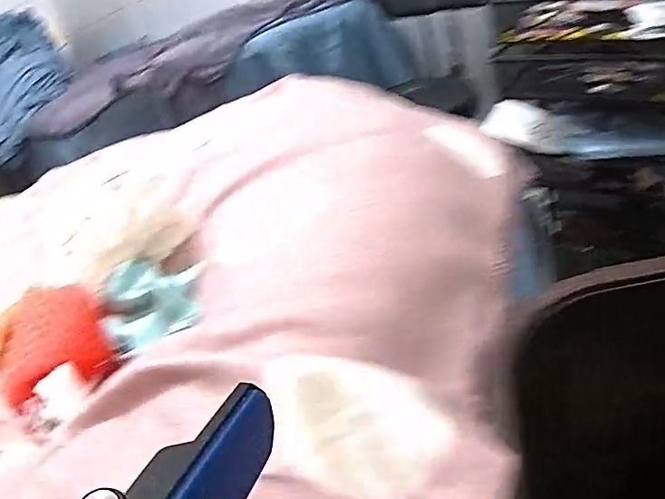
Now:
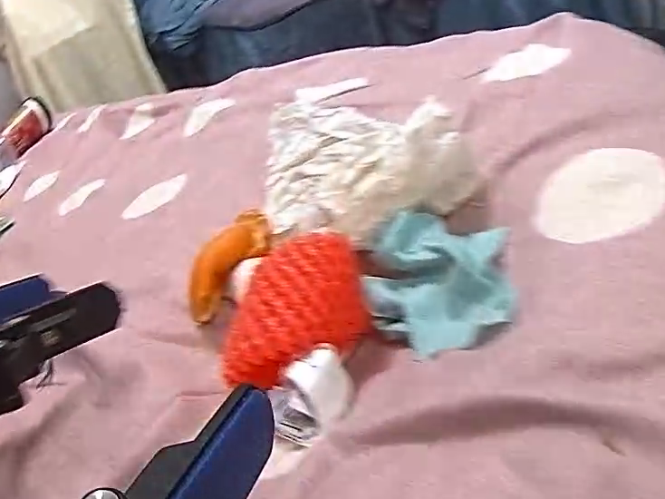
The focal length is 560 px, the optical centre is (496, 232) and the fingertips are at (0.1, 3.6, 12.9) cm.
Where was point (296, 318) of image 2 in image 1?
[38, 347]
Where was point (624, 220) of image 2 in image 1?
[281, 234]
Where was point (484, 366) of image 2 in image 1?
[147, 353]
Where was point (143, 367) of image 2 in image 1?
out of view
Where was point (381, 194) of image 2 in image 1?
[109, 251]
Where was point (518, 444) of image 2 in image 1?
[160, 401]
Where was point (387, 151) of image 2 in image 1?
[114, 215]
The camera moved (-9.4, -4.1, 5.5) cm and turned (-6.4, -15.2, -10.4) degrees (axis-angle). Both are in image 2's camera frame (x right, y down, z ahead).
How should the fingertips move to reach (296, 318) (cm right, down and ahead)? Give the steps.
Match in image 1: (38, 347)
Lens distortion: large, but it has little effect on this depth
Corrected for the turn = (38, 347) rotated by (6.4, 15.2, 10.4) degrees = (242, 212)
Shift in y = 212 - 318 = -106 px
Pixels from centre = 212 - 232 = -20 px
Depth = (focal length × move down - pixels from centre × move ahead) / shift = (560 × (-4.1) - (-20) × 5.5) / (-106) = (-2296 - (-110)) / (-106) = -2186 / (-106) = 20.6 cm
Right of the camera ≈ -7.9 cm
Down from the camera ≈ 3.4 cm
Offset = (right, down, depth) - fingertips = (-7.9, 3.4, 20.6) - (0.1, 3.6, 12.9) = (-8.0, -0.2, 7.7) cm
If I closed now, would that point be between the fingertips? no
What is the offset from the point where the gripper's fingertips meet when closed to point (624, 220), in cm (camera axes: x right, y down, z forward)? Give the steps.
Match in image 1: (281, 234)
Lens distortion: too large to triangulate
Estimated depth ≈ 25.2 cm
Right of the camera = (x - centre x) × depth / focal length = (624 - 496) × 25.2 / 560 = 5.8 cm
Down from the camera = (y - centre y) × depth / focal length = (220 - 232) × 25.2 / 560 = -0.5 cm
Offset = (right, down, depth) - fingertips = (5.8, -0.5, 25.2) - (0.1, 3.6, 12.9) = (5.7, -4.1, 12.3) cm
If I closed now, would that point be between the fingertips? no
